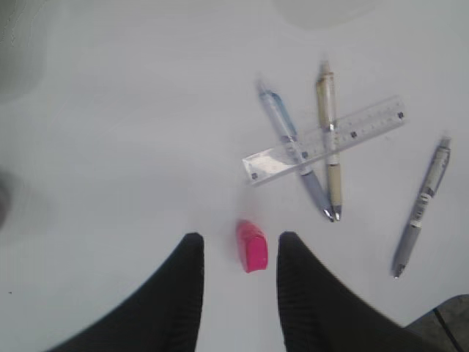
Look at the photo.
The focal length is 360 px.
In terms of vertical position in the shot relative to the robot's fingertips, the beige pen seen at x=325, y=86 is further up.
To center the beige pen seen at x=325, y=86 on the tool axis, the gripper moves 8 cm to the right and 2 cm up.
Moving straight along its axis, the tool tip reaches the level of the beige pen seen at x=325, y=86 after 23 cm.
